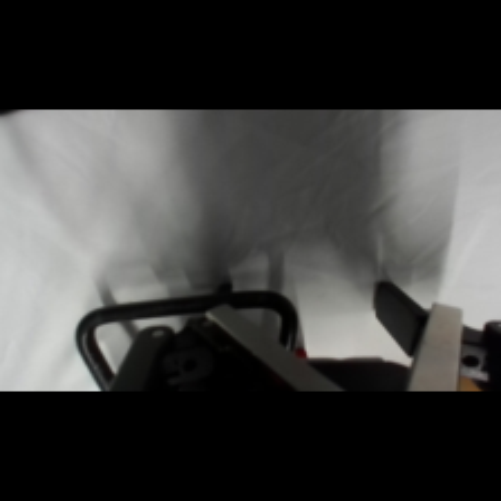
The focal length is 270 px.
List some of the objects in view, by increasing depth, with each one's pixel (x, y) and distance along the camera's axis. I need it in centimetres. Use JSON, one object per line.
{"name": "white cloth", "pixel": [316, 209], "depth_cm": 13.4}
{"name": "black metal handle", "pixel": [86, 338], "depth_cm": 14.1}

